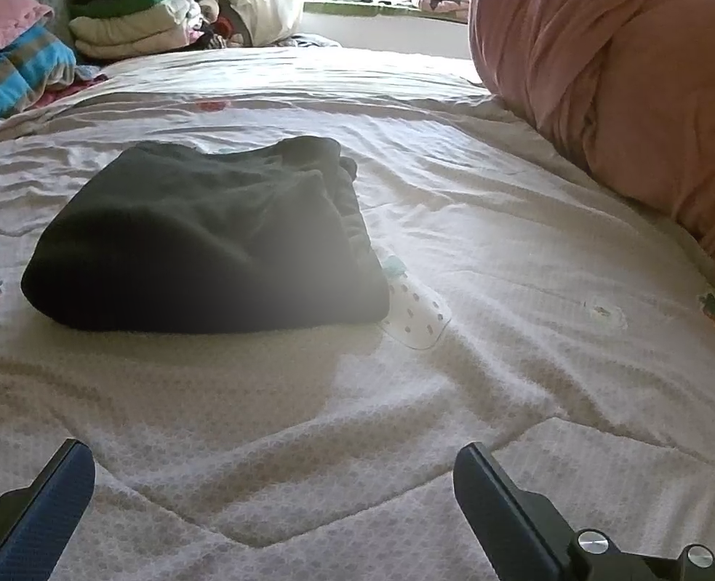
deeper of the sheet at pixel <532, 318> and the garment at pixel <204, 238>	the sheet
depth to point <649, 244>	34.3 centimeters
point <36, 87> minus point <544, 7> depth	26.6 centimeters
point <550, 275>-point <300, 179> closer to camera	point <300, 179>
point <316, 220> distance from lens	22.1 centimeters
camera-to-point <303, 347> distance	22.3 centimeters
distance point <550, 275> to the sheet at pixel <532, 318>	6.7 centimeters
